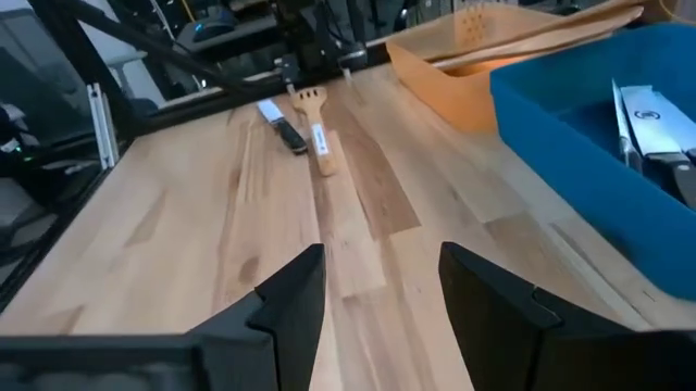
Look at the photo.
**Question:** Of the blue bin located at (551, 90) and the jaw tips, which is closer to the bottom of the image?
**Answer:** the jaw tips

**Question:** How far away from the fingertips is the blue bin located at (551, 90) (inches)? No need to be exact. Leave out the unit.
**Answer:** 14

